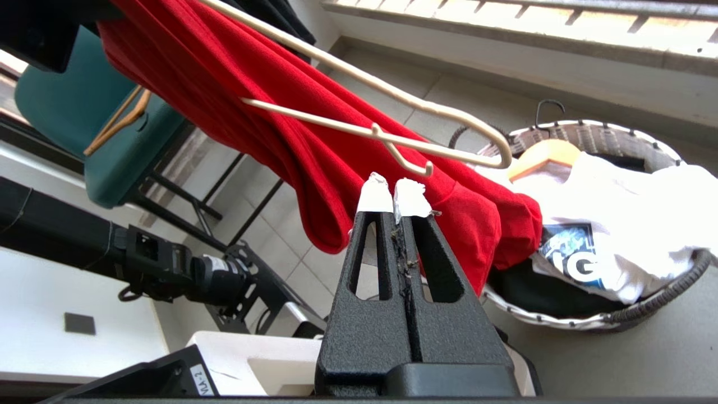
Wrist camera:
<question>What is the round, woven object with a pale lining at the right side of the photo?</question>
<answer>It is a basket.</answer>
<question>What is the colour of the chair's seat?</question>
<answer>Dark green</answer>
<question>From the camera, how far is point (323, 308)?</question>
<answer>47.2 in.</answer>
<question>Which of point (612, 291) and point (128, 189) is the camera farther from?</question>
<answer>Point (128, 189).</answer>
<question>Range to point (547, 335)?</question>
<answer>32.2 in.</answer>
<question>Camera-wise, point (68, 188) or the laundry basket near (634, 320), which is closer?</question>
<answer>The laundry basket near (634, 320).</answer>
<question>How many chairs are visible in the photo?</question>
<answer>One</answer>
